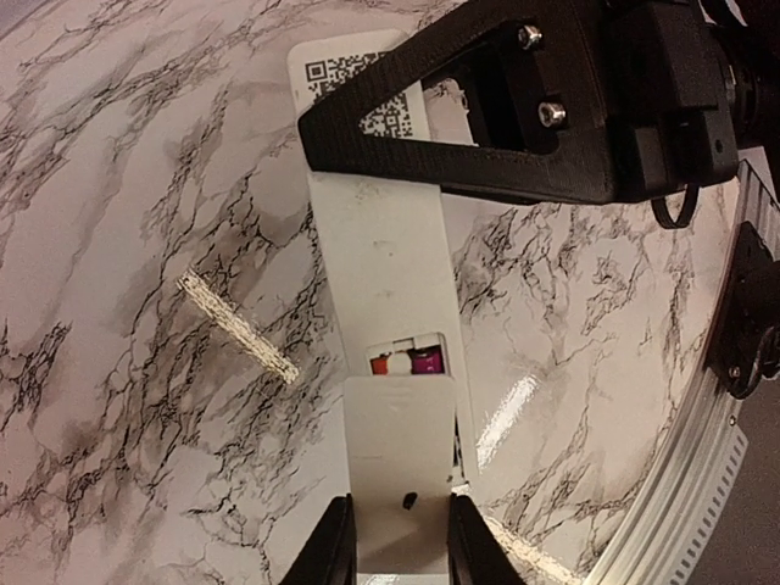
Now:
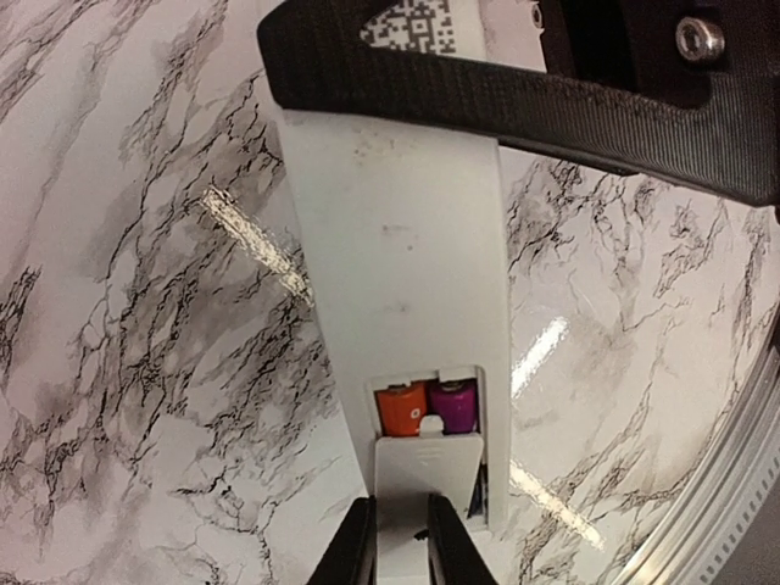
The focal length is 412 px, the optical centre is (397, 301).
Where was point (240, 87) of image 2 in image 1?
[238, 183]
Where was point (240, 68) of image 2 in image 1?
[237, 168]
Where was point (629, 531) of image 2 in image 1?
[588, 538]
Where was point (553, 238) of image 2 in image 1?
[489, 294]
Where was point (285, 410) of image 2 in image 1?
[281, 438]
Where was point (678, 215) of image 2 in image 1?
[599, 265]
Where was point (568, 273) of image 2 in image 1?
[503, 321]
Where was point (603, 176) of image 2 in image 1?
[530, 238]
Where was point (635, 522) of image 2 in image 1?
[592, 529]
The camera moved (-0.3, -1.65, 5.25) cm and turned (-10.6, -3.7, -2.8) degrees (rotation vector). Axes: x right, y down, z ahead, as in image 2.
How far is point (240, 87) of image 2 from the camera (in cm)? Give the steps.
Same point in image 1: (238, 183)
Lens distortion: too large to triangulate
Depth ≈ 17.5 cm
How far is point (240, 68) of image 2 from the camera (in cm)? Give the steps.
Same point in image 1: (237, 168)
Lens distortion: too large to triangulate
Depth ≈ 17.5 cm
